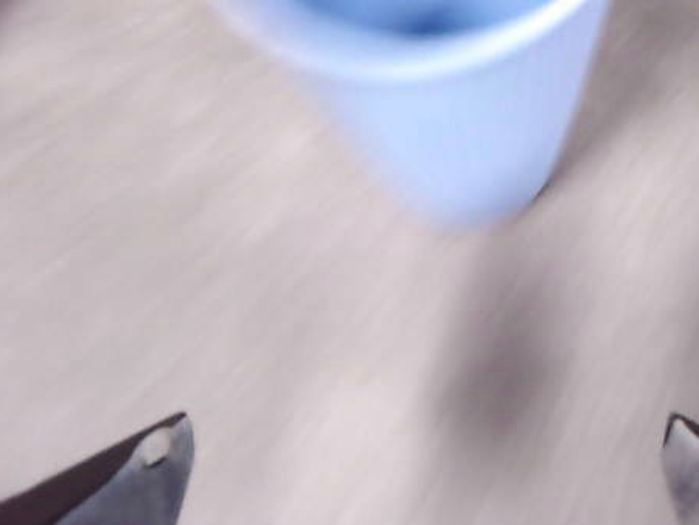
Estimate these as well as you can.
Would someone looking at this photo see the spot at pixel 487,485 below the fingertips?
yes

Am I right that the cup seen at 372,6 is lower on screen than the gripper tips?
no

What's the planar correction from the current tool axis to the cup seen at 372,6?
left 1.6 cm, then up 7.7 cm

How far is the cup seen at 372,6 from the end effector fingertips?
around 12.8 cm

